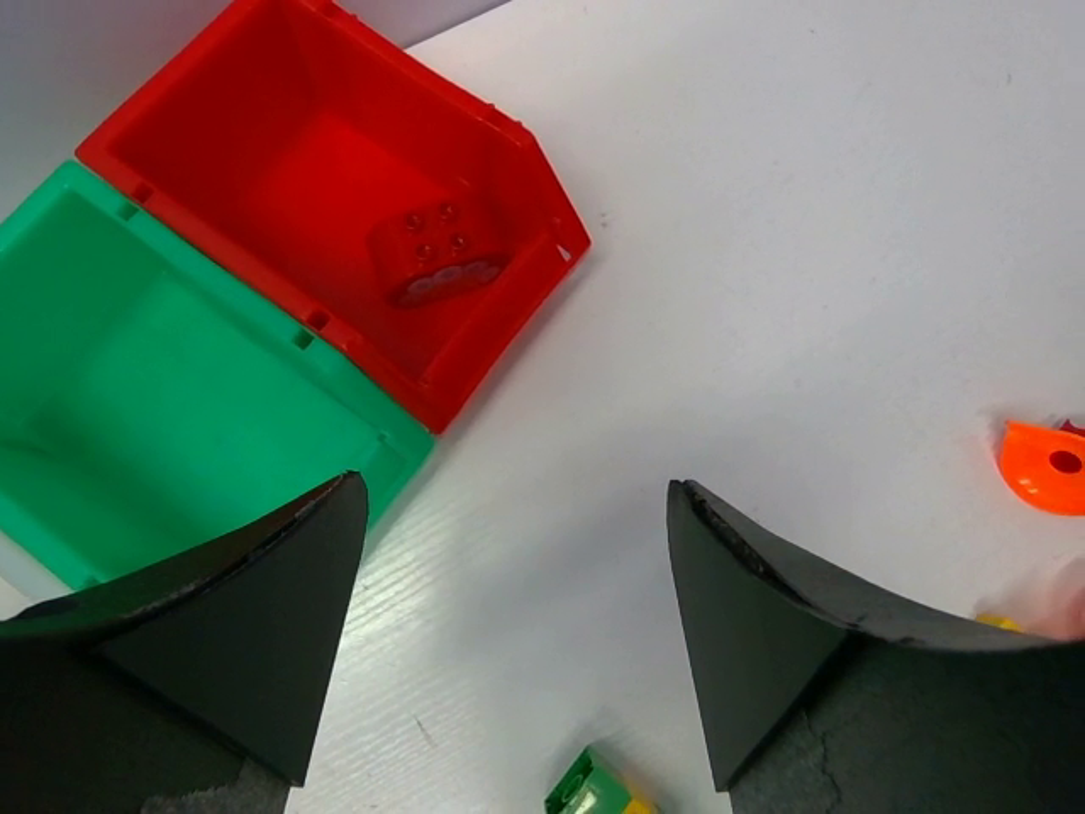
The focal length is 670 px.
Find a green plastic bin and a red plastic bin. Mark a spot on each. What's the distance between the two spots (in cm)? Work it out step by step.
Green plastic bin: pixel (172, 407), depth ≈ 31.8 cm
Red plastic bin: pixel (363, 190), depth ≈ 34.7 cm
Difference across the image ≈ 14.2 cm
Depth difference = 34.7 - 31.8 = 2.9 cm
Total distance = √(difference across the image² + depth difference²) = √(14.2² + 2.9²) = 14.5 cm
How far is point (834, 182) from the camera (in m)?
0.368
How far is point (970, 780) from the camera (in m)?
0.051
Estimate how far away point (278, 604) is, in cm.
10.4
